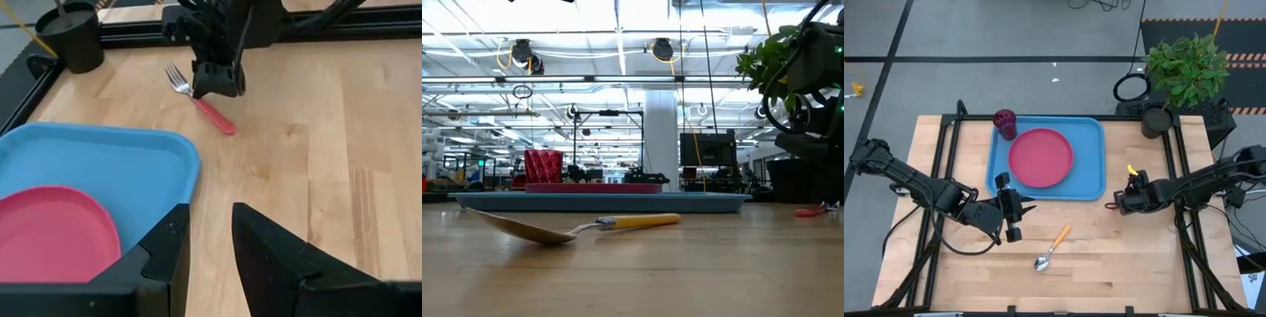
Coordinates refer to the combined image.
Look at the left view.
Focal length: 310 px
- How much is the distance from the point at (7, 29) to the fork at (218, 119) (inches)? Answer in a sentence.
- The distance separating the point at (7, 29) and the fork at (218, 119) is roughly 132.6in.
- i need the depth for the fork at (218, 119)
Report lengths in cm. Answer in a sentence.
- In this image, the depth of the fork at (218, 119) is roughly 47.4cm.
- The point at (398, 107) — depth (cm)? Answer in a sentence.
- The distance between the lens and the point at (398, 107) is 45.2cm.
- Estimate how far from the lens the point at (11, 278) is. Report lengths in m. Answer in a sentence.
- The point at (11, 278) appears at a camera distance of 0.351m.
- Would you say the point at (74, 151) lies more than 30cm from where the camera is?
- yes
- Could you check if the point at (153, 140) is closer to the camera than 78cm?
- yes
